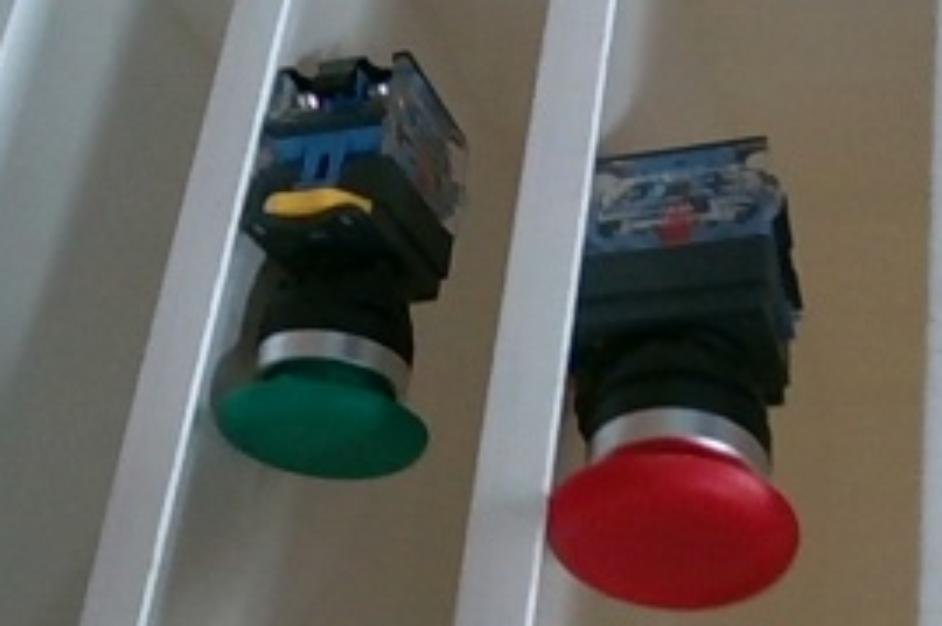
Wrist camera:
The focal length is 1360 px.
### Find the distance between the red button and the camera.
about 7.9 inches

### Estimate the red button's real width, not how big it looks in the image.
about 1.4 inches

